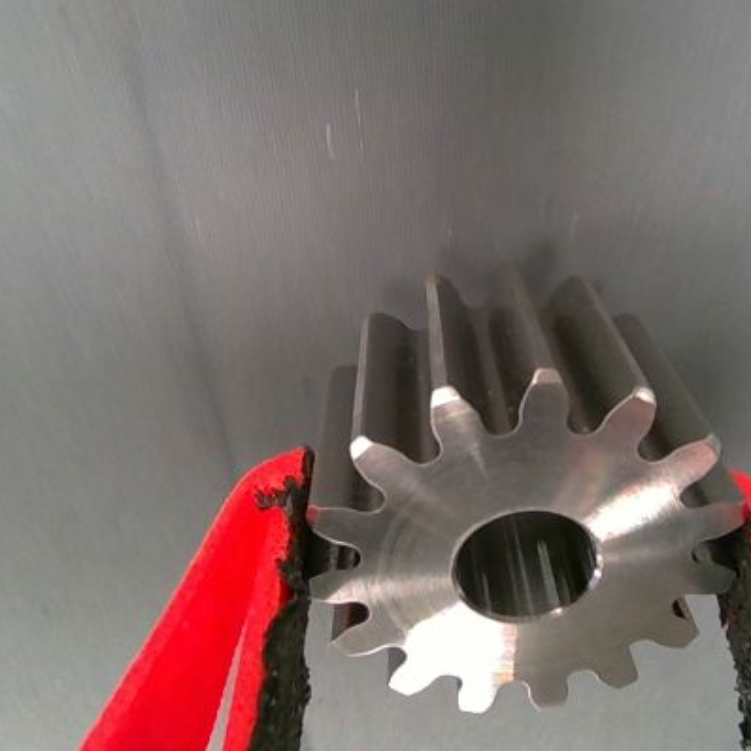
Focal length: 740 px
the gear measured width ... 5 centimetres.
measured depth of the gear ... 8 centimetres.
